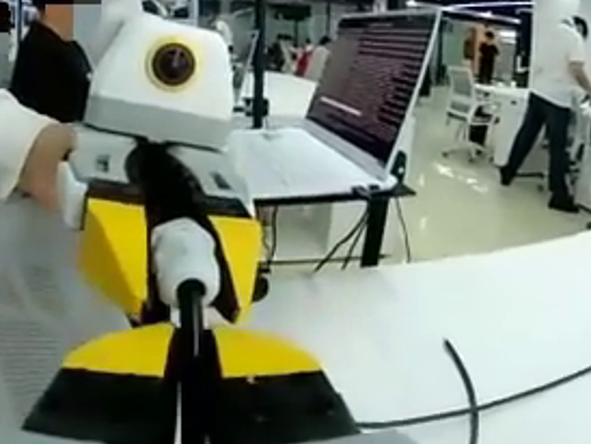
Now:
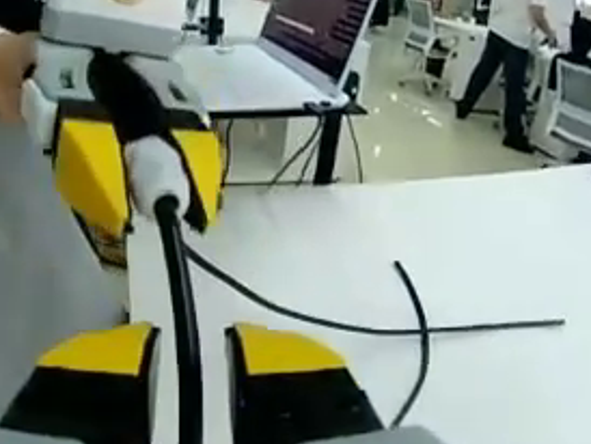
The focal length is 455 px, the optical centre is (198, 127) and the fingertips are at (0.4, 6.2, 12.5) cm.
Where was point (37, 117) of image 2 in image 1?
[67, 197]
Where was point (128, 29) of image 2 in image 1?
[173, 117]
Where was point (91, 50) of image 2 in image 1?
[134, 139]
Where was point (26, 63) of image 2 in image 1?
[66, 148]
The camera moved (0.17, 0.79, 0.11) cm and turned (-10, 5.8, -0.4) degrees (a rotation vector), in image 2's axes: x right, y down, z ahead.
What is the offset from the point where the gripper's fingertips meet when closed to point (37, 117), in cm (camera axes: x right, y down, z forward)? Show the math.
Same point in image 1: (67, 197)
Lens distortion: too large to triangulate
Depth: about 18.5 cm
Right of the camera: about -6.8 cm
Down from the camera: about -0.4 cm
Offset = (right, down, depth) - fingertips = (-6.8, -0.4, 18.5) - (0.4, 6.2, 12.5) = (-7.2, -6.6, 6.0) cm
Between the fingers? no
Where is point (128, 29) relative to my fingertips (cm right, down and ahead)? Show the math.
Same point in image 1: (173, 117)
Lens distortion: too large to triangulate
Depth: about 24.0 cm
Right of the camera: about -3.8 cm
Down from the camera: about -5.3 cm
Offset = (right, down, depth) - fingertips = (-3.8, -5.3, 24.0) - (0.4, 6.2, 12.5) = (-4.2, -11.5, 11.5) cm
Between the fingers? no
